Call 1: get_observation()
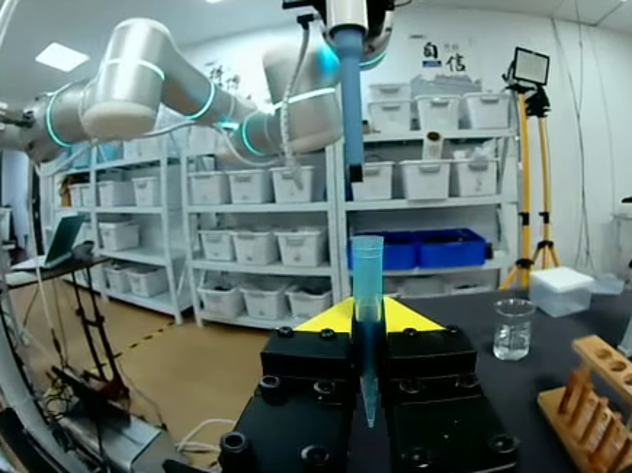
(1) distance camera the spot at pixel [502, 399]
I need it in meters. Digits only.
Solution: 0.29
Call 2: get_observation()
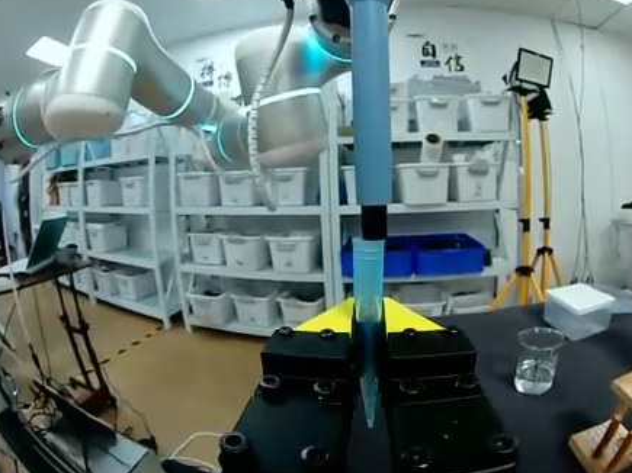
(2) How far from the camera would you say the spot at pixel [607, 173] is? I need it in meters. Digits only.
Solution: 1.71
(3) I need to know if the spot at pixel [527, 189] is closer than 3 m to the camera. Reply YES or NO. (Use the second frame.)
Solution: YES
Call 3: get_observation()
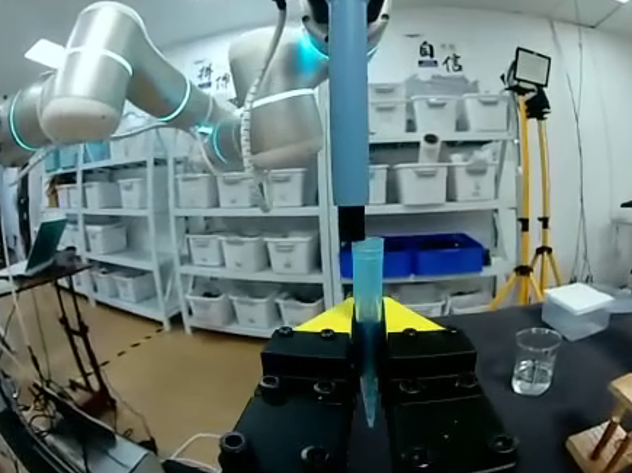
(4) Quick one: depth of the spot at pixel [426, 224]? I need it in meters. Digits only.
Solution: 2.19
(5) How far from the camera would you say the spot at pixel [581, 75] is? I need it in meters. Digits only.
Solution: 1.64
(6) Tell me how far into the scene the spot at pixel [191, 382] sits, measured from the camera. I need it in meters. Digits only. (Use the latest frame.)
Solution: 1.57
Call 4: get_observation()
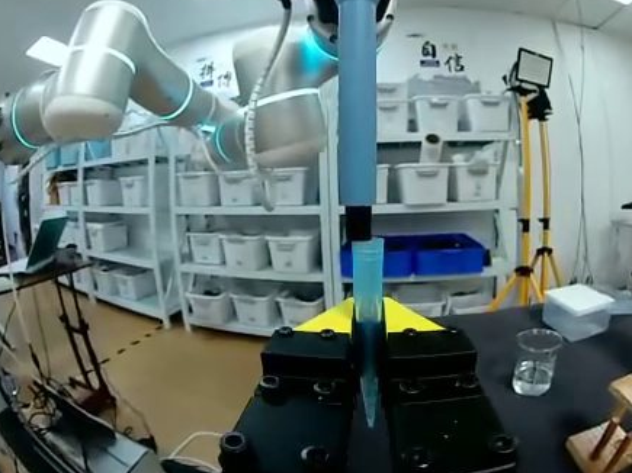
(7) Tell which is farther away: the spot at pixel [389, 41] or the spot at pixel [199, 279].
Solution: spot at pixel [199, 279]
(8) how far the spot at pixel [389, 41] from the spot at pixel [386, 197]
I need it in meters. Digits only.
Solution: 1.33
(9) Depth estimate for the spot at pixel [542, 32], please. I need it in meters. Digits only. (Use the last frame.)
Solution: 1.67
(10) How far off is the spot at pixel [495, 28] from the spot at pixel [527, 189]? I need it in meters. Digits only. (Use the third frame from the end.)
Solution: 1.56
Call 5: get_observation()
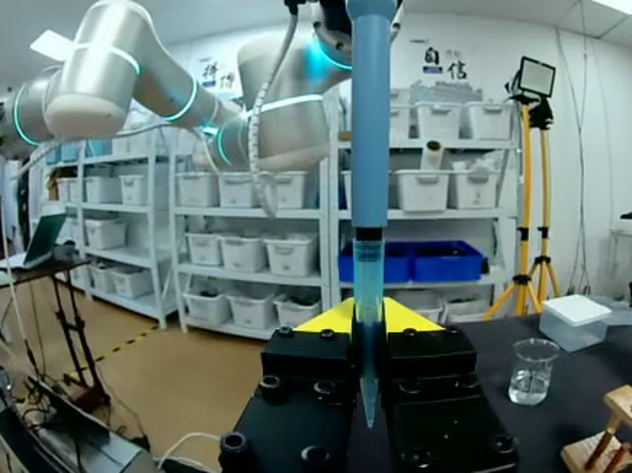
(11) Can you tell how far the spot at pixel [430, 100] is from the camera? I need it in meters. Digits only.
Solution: 2.03
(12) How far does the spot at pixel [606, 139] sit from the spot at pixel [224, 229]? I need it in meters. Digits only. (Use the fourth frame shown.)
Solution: 3.46
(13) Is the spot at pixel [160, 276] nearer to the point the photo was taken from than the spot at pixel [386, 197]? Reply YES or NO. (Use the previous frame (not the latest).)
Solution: NO
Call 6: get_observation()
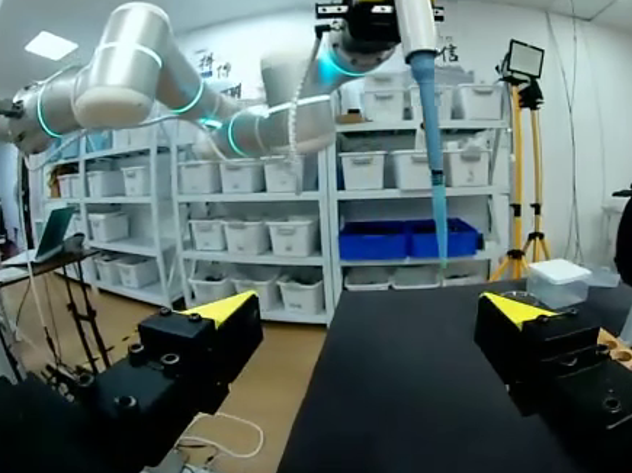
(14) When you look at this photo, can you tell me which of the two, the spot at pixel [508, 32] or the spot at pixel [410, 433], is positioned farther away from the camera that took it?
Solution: spot at pixel [508, 32]
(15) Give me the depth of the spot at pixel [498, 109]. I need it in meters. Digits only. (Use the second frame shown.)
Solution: 1.47
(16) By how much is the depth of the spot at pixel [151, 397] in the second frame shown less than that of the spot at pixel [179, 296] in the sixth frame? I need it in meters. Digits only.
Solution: 1.12
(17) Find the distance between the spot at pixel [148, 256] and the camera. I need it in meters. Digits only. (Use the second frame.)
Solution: 2.45
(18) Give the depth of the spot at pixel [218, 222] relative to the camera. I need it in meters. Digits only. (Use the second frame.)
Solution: 2.53
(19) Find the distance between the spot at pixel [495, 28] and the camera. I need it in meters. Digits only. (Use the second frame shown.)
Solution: 1.79
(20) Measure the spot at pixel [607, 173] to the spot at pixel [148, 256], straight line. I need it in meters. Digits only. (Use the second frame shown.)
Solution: 4.12
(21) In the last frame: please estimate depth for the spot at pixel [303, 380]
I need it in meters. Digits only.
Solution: 1.53
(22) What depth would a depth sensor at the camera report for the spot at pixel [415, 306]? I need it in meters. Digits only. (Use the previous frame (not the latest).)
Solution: 1.90
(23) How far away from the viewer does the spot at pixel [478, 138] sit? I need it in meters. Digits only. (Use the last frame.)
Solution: 1.48
